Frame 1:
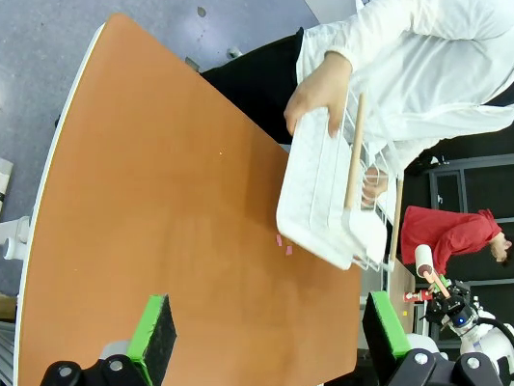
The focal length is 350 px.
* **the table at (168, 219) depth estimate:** 0.51 m
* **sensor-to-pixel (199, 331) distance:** 0.53 m
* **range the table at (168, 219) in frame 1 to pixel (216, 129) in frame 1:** 0.20 m
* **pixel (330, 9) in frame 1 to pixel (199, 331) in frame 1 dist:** 3.86 m
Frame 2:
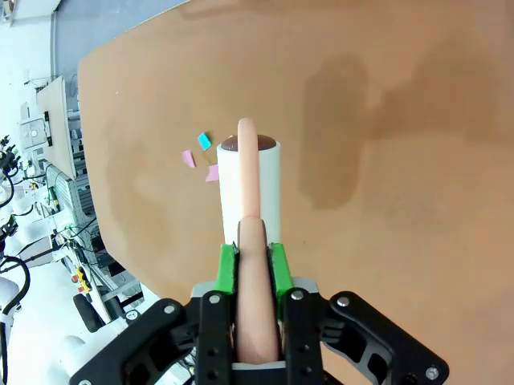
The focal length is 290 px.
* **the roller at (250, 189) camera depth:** 0.17 m
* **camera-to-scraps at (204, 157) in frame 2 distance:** 0.39 m
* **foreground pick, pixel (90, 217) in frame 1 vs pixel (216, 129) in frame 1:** pixel (90, 217) in frame 1
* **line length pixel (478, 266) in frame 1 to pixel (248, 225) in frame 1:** 4.18 m
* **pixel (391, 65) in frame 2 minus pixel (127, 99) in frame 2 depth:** -0.28 m
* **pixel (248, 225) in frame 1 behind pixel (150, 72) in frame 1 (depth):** 0.18 m
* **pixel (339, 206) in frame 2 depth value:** 0.28 m
